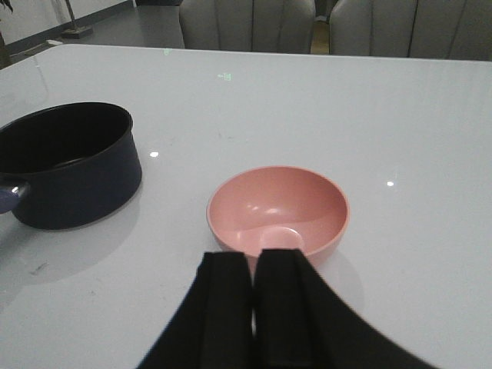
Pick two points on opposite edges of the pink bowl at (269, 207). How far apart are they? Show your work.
Actual size ≈ 12.8 cm
Edges: (208, 220), (348, 213)
Size in the image = sqrt((348 - 208)^2 + (220 - 213)^2) = 140 px
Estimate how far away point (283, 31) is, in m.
1.263
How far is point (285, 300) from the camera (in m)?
0.086
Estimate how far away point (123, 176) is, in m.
0.444
